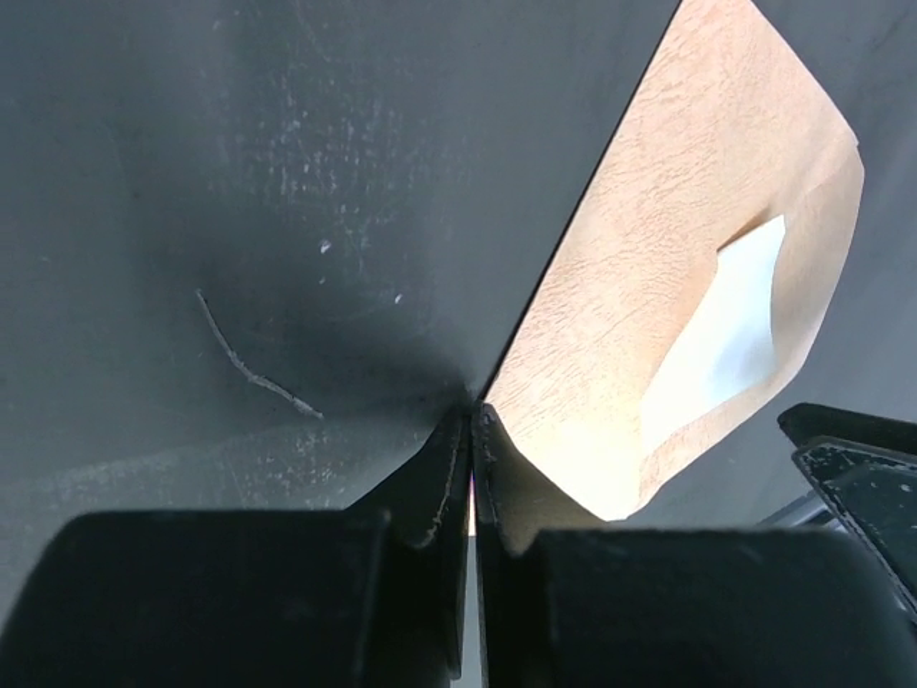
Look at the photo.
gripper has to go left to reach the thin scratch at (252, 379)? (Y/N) Y
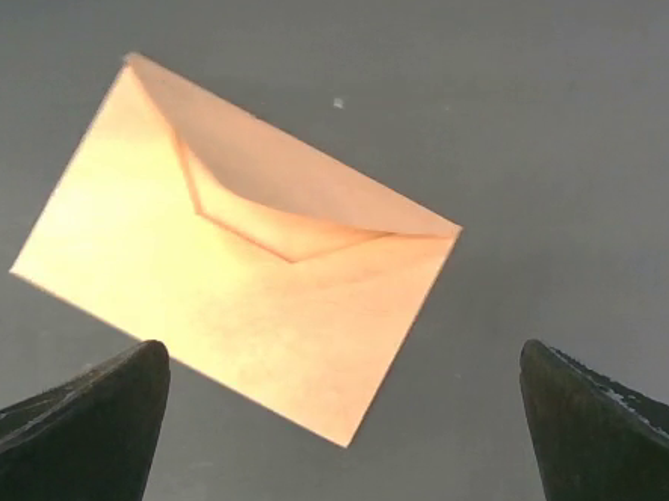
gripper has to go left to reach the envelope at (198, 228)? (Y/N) Y
